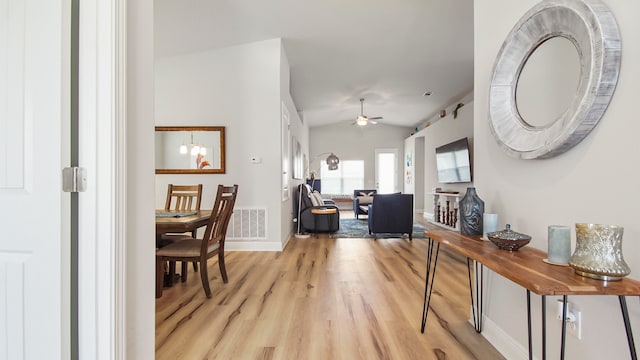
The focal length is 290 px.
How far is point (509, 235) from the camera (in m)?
1.35
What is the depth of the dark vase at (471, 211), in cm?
172.7
